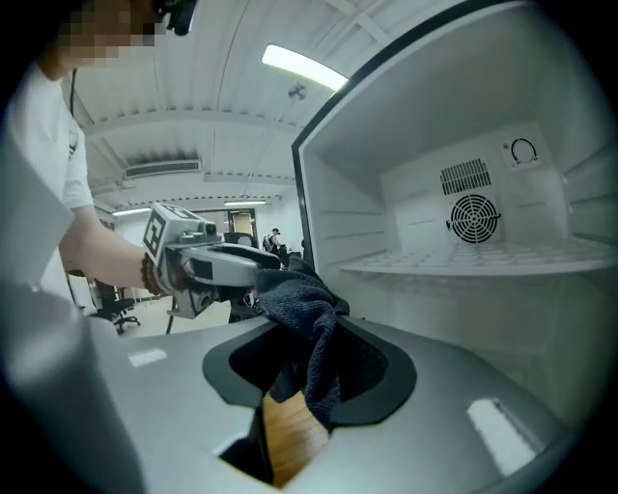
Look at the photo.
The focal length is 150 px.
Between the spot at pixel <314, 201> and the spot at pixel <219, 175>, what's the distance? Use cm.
378.3
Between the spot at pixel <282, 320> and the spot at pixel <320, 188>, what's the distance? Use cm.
19.2
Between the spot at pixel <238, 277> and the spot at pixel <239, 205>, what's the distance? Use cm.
469.7
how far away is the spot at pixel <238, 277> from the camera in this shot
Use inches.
5.5
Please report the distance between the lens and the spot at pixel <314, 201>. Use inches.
8.3
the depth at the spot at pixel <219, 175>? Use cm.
289.0
